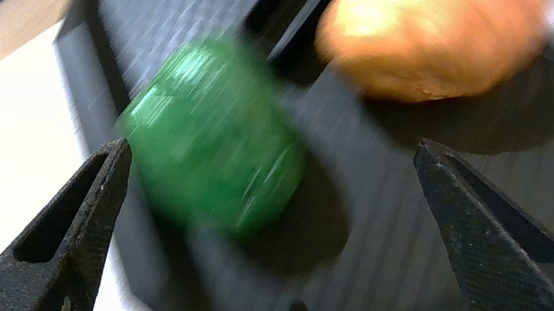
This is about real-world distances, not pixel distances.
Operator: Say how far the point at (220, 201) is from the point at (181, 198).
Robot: Approx. 0.02 m
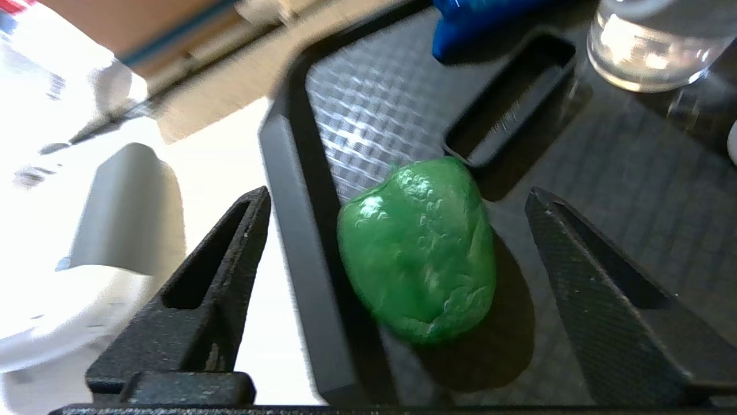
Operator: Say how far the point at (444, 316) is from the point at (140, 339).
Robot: Approx. 0.14 m
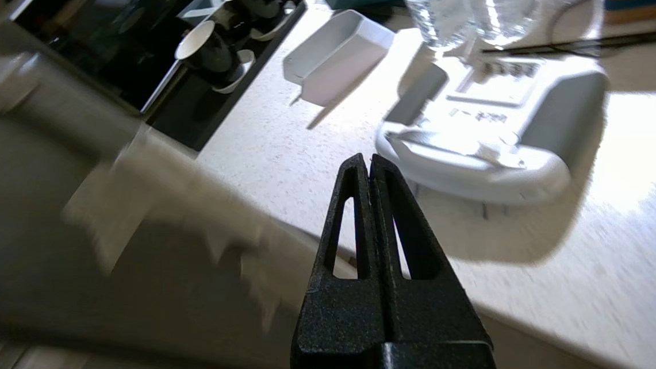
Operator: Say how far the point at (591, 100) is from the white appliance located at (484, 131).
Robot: Approx. 0.09 m
